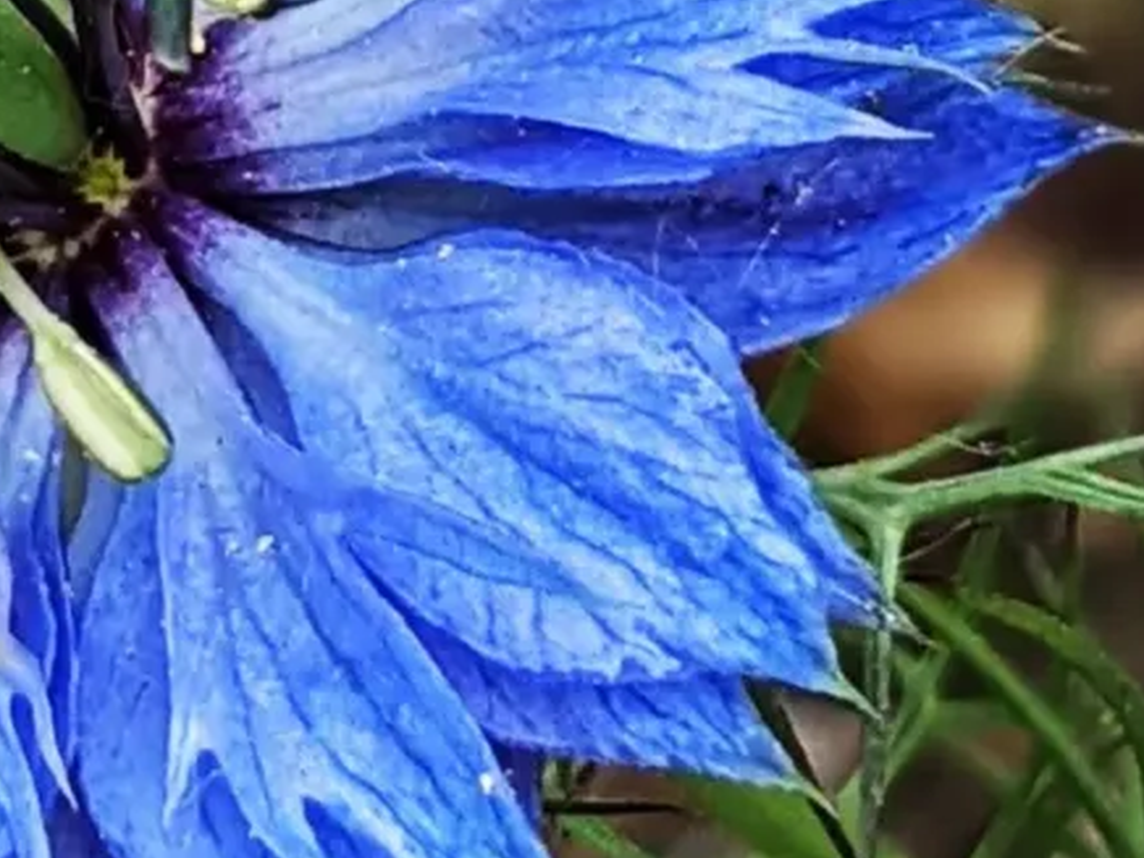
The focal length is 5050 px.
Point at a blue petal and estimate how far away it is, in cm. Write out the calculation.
Position in the image: (762, 205)
Edges: (284, 229), (1108, 140)
Apparent span = sqrt((1108 - 284)**2 + (229 - 140)**2) = 829 px
Actual span ~ 1.6 cm
Distance from the camera = focal length * actual span / apparent span = 5050 * 1.6 / 829 = 9.7 cm
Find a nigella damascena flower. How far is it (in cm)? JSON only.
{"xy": [124, 174], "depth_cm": 10.3}
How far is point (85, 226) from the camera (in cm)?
10.3
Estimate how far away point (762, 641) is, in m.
0.090
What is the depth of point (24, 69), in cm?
10.1
